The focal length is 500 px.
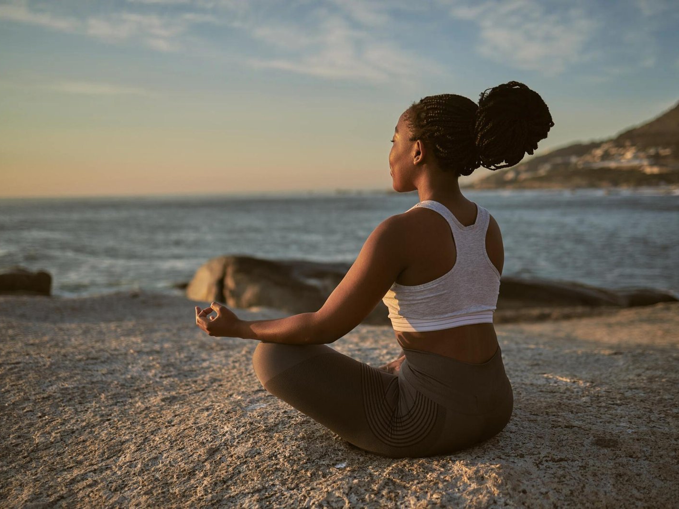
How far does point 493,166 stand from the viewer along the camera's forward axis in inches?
86.9

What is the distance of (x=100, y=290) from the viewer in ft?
42.4

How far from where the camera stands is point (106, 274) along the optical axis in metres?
15.3

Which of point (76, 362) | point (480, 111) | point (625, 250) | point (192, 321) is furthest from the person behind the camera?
point (625, 250)

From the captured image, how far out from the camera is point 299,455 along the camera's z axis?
8.25 ft

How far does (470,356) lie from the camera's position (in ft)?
7.22

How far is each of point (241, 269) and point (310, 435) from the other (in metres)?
7.47

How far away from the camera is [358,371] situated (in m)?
2.34

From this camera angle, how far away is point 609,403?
3210 millimetres

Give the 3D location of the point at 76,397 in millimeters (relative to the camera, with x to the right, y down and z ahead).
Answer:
(-1837, 998, 3529)

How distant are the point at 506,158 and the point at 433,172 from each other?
324mm

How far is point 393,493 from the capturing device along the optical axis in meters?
2.10

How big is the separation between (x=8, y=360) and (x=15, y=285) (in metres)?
7.04

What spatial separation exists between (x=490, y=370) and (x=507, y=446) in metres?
0.52

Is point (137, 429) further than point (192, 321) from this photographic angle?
No

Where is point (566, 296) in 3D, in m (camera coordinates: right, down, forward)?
(4.62, 0.86, 9.97)

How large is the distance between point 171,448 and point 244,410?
0.56 meters

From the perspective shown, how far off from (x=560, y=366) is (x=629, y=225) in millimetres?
30575

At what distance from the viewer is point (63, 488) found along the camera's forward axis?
7.79 feet

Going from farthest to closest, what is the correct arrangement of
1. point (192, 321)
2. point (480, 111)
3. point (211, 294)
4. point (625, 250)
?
point (625, 250)
point (211, 294)
point (192, 321)
point (480, 111)

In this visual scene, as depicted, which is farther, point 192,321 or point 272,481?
point 192,321

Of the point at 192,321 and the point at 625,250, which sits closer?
the point at 192,321

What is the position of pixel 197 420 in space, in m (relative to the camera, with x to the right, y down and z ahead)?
(-0.87, 1.02, 3.06)
